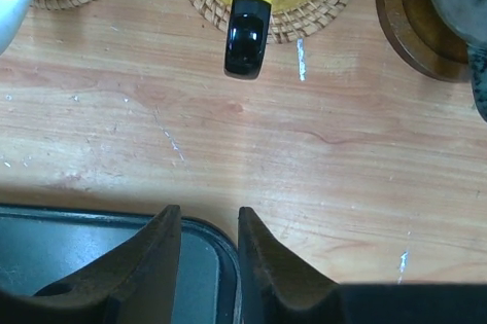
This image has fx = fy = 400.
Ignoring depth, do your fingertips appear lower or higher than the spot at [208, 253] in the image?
Higher
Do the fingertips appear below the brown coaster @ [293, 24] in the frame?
Yes
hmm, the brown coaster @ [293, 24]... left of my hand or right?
Right
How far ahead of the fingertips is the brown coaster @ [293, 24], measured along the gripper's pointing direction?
122 mm
